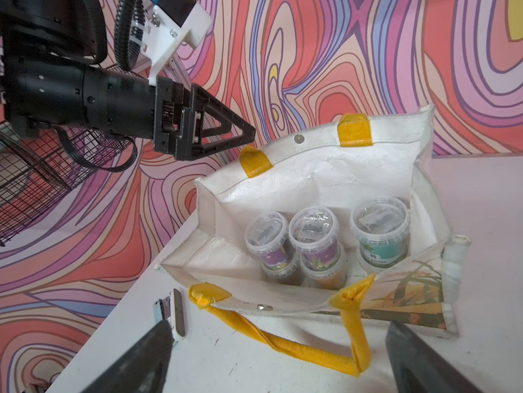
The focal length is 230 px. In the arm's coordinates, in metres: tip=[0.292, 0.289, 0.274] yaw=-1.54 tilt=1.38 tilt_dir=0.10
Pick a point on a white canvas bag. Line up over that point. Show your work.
White canvas bag: at (316, 176)
Going straight down, the gripper lands: below the image
Gap right in the image: about 0.021 m
Gap up in the image: about 0.257 m
Image right, in the arm's axes = (cos(yaw), sin(yaw)) = (cos(-1.54), sin(-1.54)) = (0.031, -1.000)
Image up, in the arm's axes = (-sin(yaw), cos(yaw)) = (1.000, 0.031)
Move = gap right * image right + gap up * image up = 0.021 * (0.031, -1.000) + 0.257 * (1.000, 0.031) = (0.258, -0.013) m
Goal = tip + move = (0.292, 0.289) + (0.258, -0.013) = (0.550, 0.276) m
Distance to move = sqrt(0.258^2 + (-0.013)^2) = 0.258 m
Already lined up (within 0.02 m)? 0.258 >= 0.02, so no
